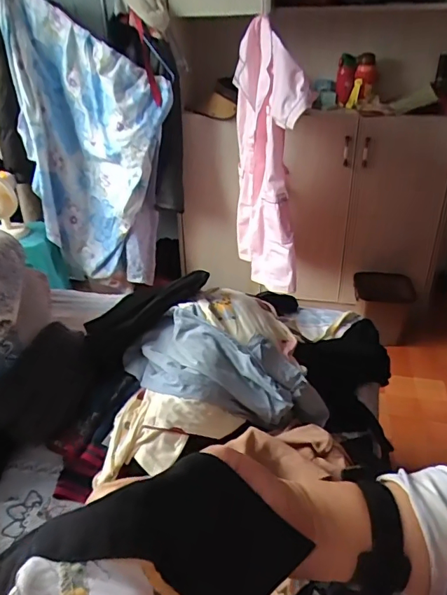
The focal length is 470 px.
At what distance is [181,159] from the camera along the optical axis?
1888 mm

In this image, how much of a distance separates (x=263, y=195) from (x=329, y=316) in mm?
486

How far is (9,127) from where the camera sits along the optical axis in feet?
6.186

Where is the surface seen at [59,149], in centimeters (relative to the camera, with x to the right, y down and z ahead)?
(-66.4, -60.2, 191.1)

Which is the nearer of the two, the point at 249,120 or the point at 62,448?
the point at 62,448

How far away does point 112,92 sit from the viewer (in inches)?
70.43

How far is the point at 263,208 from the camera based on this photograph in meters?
1.525

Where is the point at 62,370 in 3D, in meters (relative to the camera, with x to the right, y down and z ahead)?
(-0.324, 0.147, 0.945)

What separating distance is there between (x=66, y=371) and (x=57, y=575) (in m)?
0.763

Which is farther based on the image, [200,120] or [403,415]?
[200,120]

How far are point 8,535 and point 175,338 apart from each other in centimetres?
41.6

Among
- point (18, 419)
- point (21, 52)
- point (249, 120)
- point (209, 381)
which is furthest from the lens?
point (21, 52)

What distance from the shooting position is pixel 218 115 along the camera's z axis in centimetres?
183.2

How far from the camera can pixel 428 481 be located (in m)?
0.333

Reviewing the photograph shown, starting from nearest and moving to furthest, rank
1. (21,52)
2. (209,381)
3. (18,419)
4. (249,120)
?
(209,381) → (18,419) → (249,120) → (21,52)

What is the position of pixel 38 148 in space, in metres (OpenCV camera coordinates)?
(-0.743, -0.599, 1.885)

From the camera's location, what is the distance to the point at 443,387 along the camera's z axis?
1.675 meters

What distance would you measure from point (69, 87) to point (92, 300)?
1027 millimetres

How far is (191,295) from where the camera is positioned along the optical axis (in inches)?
37.75

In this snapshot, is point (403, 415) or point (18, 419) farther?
point (403, 415)

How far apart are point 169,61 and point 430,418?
1.611 m

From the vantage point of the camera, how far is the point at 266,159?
4.627 ft

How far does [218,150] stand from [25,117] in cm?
77.2
